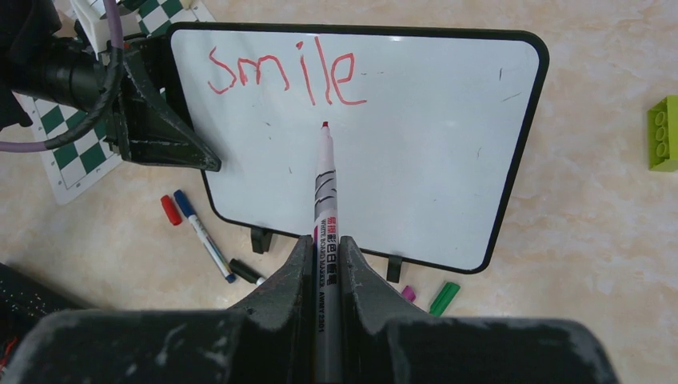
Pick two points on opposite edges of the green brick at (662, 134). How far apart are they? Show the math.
True size ≈ 6.9 cm
Edges: (662, 100), (662, 171)
Size in pixels = 171 - 100 = 71 px
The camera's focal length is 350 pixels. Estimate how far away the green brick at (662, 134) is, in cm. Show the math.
Depth = focal length × true size / size in pixels = 350 × 6.9 / 71 = 34.0 cm
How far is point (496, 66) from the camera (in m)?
0.226
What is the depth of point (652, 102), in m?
0.348
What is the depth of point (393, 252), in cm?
34.2
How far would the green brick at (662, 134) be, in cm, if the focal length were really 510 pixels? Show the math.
Depth = focal length × true size / size in pixels = 510 × 6.9 / 71 = 49.6 cm
